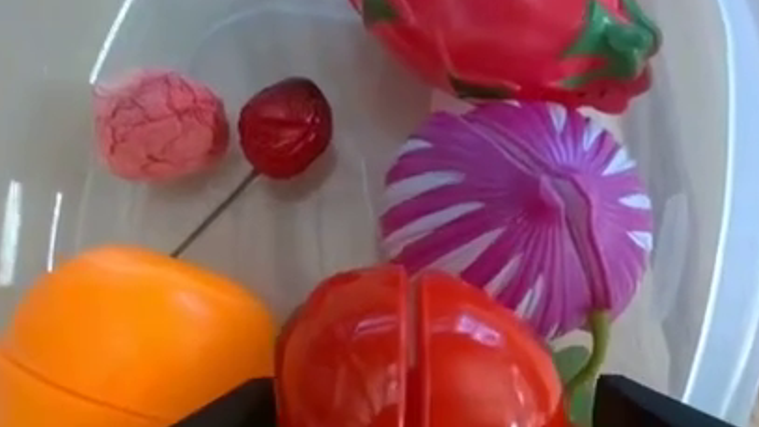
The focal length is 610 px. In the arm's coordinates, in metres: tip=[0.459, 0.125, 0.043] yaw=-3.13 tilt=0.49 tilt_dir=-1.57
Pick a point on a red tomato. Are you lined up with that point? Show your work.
Red tomato: pixel (420, 405)
Where the gripper would land: (444, 401)
Gap right in the image: about -0.006 m
Gap up in the image: about 0.001 m
Image right, in the arm's axes = (cos(yaw), sin(yaw)) = (cos(-3.13), sin(-3.13)) = (-1.000, -0.012)
Image up, in the arm's axes = (-sin(yaw), cos(yaw)) = (0.012, -1.000)
Move = gap right * image right + gap up * image up = -0.006 * (-1.000, -0.012) + 0.001 * (0.012, -1.000) = (0.006, -0.001) m
Goal = tip + move = (0.459, 0.125) + (0.006, -0.001) = (0.465, 0.124) m
Distance to move = sqrt(0.006^2 + (-0.001)^2) = 0.006 m
Lined up (within 0.02 m)? 0.006 < 0.02, so yes
